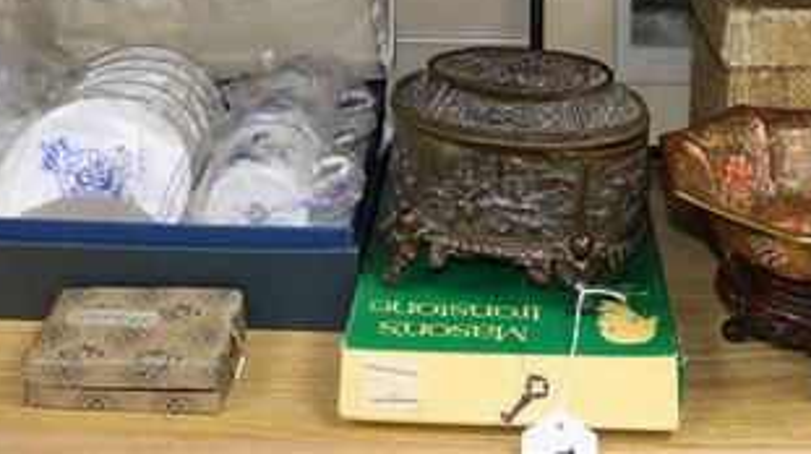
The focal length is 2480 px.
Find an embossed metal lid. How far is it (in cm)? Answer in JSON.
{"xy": [520, 100], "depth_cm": 153.5}
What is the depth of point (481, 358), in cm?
147.1
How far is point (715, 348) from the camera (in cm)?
159.2
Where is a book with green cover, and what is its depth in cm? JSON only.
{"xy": [509, 348], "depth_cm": 148.2}
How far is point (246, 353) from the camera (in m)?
1.568
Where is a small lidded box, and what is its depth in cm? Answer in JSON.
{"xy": [139, 350], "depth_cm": 149.5}
